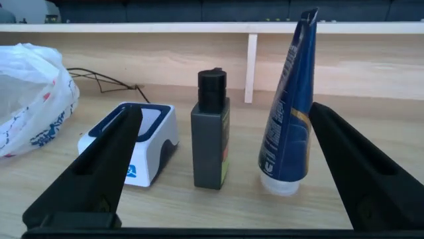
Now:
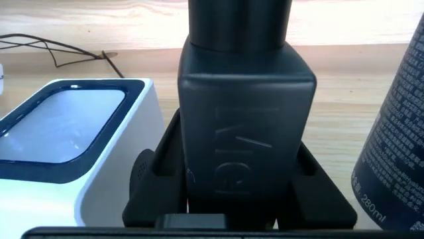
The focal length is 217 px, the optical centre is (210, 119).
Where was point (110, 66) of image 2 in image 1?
[140, 94]
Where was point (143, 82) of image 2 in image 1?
[170, 107]
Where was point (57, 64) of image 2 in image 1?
[102, 90]
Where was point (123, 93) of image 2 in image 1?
[160, 111]
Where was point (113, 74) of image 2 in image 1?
[142, 100]
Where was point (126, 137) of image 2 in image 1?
[161, 130]
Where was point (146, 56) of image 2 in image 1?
[164, 89]
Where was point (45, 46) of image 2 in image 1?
[95, 77]
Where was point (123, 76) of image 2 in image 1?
[149, 101]
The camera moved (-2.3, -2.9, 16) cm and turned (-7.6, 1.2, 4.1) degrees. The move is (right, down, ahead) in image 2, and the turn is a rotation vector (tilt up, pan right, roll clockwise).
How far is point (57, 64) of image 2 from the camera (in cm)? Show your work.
In image 1: (102, 90)
Lens distortion: small
With the camera's turn undone = (102, 90) rotated by (7.6, -1.2, -4.1) degrees = (91, 68)
Disparity in x = 91 - 57 = 34 px
Pixels from centre = 91 - 210 = -119 px
Depth = (focal length · move right - pixels from centre · move ahead) / disparity = (217 · (-2.3) - (-119) · 16) / 34 = (-499.1 - (-1904)) / 34 = 1404.9 / 34 = 41.3 cm
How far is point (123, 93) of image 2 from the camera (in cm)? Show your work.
In image 1: (160, 111)
Lens distortion: small
With the camera's turn undone = (160, 111) rotated by (7.6, -1.2, -4.1) degrees = (153, 86)
Disparity in x = 153 - 123 = 30 px
Pixels from centre = 153 - 210 = -57 px
Depth = (focal length · move right - pixels from centre · move ahead) / disparity = (217 · (-2.3) - (-57) · 16) / 30 = (-499.1 - (-912)) / 30 = 412.9 / 30 = 13.8 cm
